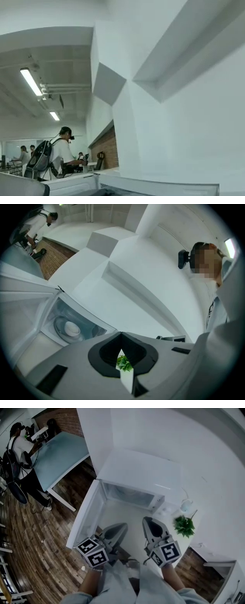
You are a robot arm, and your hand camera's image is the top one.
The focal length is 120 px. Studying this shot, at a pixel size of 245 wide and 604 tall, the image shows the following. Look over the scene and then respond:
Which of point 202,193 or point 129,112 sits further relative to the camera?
point 129,112

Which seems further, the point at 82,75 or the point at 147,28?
the point at 82,75

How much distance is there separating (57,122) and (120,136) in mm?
4373

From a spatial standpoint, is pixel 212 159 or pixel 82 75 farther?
pixel 82 75

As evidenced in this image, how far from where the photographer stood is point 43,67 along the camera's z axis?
7.994 ft

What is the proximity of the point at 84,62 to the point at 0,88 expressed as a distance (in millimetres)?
2691

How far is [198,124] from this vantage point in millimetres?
440

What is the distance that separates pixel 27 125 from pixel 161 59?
528.2 centimetres

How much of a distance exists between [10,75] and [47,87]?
3.644 ft

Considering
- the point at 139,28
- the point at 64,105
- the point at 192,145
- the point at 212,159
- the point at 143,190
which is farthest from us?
the point at 64,105

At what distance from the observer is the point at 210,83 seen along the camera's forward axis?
410 millimetres

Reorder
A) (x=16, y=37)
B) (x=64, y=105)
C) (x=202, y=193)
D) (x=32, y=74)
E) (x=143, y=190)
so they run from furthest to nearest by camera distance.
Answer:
(x=64, y=105) > (x=32, y=74) > (x=16, y=37) > (x=143, y=190) > (x=202, y=193)

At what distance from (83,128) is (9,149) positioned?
331.0 cm

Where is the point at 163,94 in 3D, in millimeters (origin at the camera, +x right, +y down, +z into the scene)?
(228, -23, 667)

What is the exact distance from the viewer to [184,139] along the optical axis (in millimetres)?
492

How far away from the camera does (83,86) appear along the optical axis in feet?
9.462

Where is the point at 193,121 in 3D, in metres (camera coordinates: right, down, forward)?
(0.305, 0.084, 0.466)

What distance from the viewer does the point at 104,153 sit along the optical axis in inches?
80.60

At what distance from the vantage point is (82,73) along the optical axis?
9.379 feet

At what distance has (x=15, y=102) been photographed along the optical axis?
3.219 meters

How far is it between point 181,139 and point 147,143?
0.163m

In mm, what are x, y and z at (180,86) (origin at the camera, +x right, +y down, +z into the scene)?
(274, -64, 556)

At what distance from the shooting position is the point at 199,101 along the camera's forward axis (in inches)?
17.74
